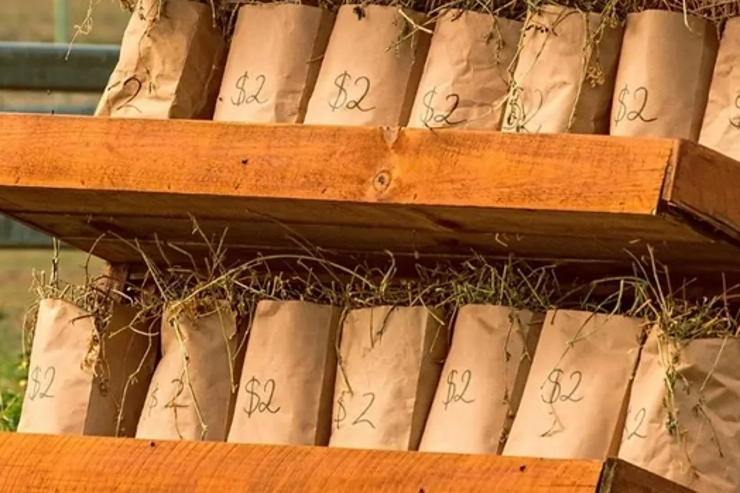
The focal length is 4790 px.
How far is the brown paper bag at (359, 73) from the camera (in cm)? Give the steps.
Edges: (388, 6), (355, 126)
Physical size ≈ 21.1 cm
Size in pixels = sqrt((388 - 355)^2 + (126 - 6)^2) = 124 px
Distance from the camera = focal length * physical size / size in pixels = 4790 * 21.1 / 124 = 815.1 cm
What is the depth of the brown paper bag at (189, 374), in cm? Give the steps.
Edges: (220, 308), (197, 441)
Physical size ≈ 23.3 cm
Size in pixels = sqrt((220 - 197)^2 + (441 - 308)^2) = 135 px
Distance from the camera = focal length * physical size / size in pixels = 4790 * 23.3 / 135 = 826.7 cm
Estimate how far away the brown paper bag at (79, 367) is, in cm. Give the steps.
Edges: (27, 367), (154, 366)
Physical size ≈ 22.3 cm
Size in pixels = sqrt((154 - 27)^2 + (367 - 366)^2) = 127 px
Distance from the camera = focal length * physical size / size in pixels = 4790 * 22.3 / 127 = 841.1 cm
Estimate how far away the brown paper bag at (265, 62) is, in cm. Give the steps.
Edges: (288, 2), (259, 123)
Physical size ≈ 21.5 cm
Size in pixels = sqrt((288 - 259)^2 + (123 - 2)^2) = 124 px
Distance from the camera = focal length * physical size / size in pixels = 4790 * 21.5 / 124 = 830.5 cm
